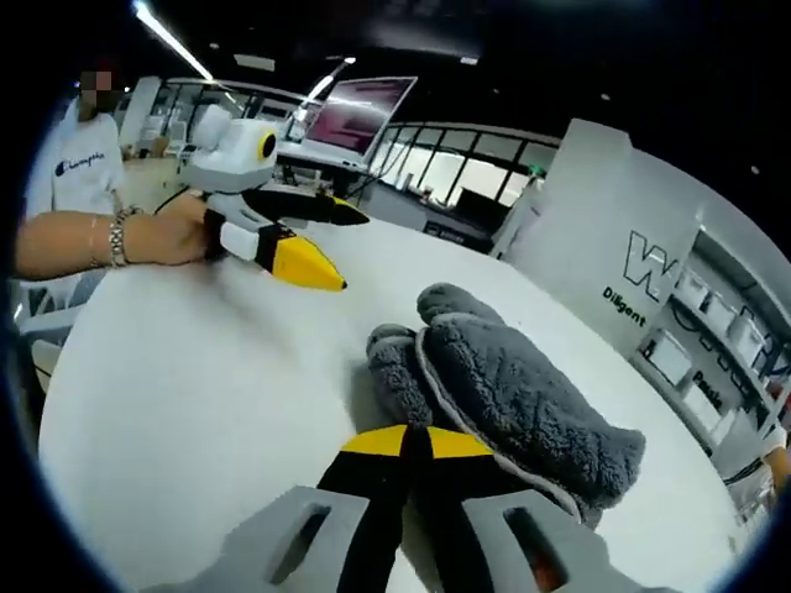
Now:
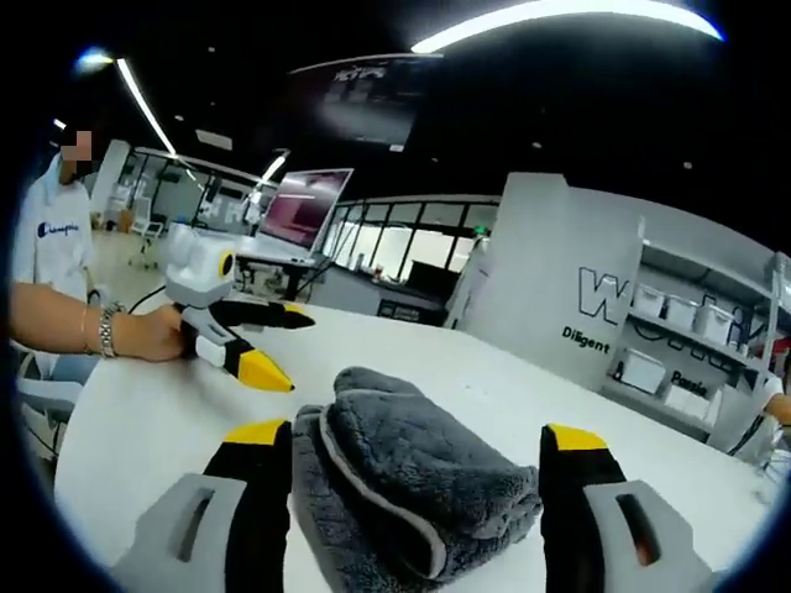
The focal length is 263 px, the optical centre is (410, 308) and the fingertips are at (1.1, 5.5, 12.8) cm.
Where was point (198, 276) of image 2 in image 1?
[230, 156]
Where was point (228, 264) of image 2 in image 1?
[269, 147]
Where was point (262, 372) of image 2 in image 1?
[305, 263]
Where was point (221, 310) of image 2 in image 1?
[257, 200]
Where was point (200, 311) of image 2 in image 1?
[230, 197]
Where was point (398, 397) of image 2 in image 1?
[497, 327]
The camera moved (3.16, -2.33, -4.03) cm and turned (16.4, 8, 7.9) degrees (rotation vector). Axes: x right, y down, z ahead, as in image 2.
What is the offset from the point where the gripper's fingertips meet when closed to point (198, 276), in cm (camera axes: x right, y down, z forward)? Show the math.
In image 1: (230, 156)
Lens distortion: too large to triangulate
Depth ≈ 18.5 cm
Right of the camera ≈ -20.0 cm
Down from the camera ≈ -3.1 cm
Offset = (right, down, depth) - fingertips = (-20.0, -3.1, 18.5) - (1.1, 5.5, 12.8) = (-21.1, -8.6, 5.7) cm
Between the fingers? no
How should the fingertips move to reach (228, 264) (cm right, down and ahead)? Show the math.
In image 1: (269, 147)
Lens distortion: too large to triangulate
Depth ≈ 21.7 cm
Right of the camera ≈ -18.6 cm
Down from the camera ≈ -4.4 cm
Offset = (right, down, depth) - fingertips = (-18.6, -4.4, 21.7) - (1.1, 5.5, 12.8) = (-19.7, -9.9, 8.9) cm
Between the fingers? no
